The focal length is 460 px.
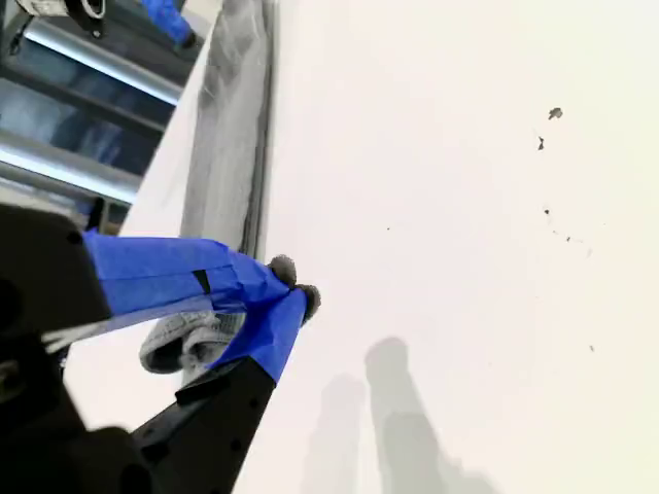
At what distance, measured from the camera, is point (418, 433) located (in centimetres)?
13.7

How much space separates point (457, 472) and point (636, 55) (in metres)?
0.12

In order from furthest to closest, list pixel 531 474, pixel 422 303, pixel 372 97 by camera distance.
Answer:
pixel 372 97 > pixel 422 303 > pixel 531 474

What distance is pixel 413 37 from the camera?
209 millimetres

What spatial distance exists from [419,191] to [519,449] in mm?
92

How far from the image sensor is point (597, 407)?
10.0cm

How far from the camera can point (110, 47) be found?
6.179 feet

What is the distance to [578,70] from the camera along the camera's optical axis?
0.13 meters

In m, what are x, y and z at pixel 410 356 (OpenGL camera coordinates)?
(0.025, -0.035, -0.149)

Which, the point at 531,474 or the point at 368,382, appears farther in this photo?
the point at 368,382

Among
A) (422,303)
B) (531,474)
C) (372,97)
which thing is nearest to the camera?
(531,474)

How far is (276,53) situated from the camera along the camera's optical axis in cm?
36.6

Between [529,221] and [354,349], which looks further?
[354,349]

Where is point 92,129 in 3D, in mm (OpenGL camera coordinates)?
(-950, 463, -1844)

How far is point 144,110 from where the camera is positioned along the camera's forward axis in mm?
1999

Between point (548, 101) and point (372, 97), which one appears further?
point (372, 97)

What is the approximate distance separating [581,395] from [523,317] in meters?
0.02

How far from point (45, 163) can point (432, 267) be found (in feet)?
6.30

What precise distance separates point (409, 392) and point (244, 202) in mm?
191

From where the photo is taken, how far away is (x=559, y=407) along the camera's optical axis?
10.7 cm

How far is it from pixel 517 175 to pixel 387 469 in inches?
3.81

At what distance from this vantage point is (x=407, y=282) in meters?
0.16

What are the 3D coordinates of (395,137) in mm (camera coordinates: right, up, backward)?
(26, 46, -197)
